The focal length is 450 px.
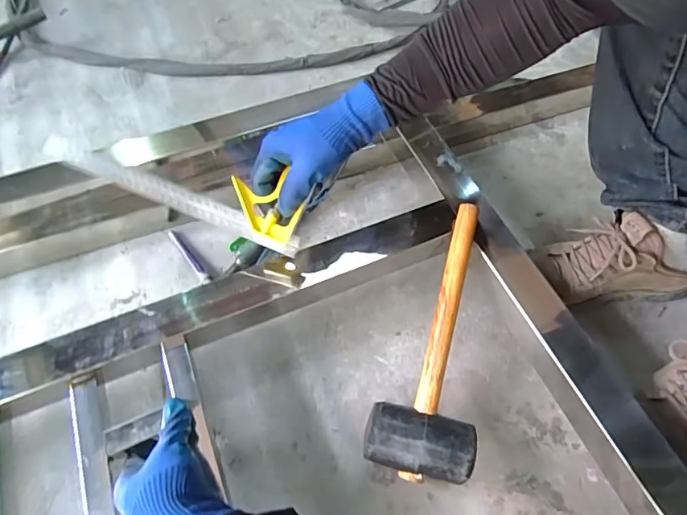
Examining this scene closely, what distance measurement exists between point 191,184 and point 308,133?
25.3 centimetres

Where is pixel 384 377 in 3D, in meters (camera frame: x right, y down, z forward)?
(0.051, 0.150, 0.563)

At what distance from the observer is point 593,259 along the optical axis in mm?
561

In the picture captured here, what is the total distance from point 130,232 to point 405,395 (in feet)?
1.482

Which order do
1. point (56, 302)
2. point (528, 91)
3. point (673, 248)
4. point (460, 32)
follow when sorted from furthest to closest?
point (528, 91)
point (56, 302)
point (673, 248)
point (460, 32)

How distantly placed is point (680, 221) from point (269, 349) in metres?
0.515

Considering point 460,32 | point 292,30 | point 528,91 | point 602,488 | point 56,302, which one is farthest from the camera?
point 292,30

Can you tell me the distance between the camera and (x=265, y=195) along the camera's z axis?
0.502 metres

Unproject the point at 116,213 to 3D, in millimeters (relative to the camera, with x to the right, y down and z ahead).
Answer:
(-313, -60, 624)

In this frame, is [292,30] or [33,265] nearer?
[33,265]

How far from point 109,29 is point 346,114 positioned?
0.729 meters

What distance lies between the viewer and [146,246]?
653mm

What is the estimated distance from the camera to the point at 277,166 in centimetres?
48.8

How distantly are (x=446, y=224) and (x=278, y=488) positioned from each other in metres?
0.366

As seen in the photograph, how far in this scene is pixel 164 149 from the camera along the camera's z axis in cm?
62.6

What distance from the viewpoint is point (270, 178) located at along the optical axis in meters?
0.496

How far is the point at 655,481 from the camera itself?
1.589 feet

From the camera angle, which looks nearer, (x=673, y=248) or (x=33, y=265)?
(x=673, y=248)

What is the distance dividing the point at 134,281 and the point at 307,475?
345mm

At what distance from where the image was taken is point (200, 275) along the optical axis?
0.618 metres

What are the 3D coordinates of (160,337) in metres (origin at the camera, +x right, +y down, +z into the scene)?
(-0.195, 0.085, 0.482)

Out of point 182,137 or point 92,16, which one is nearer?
point 182,137

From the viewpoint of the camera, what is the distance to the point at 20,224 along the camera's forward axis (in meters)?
0.608
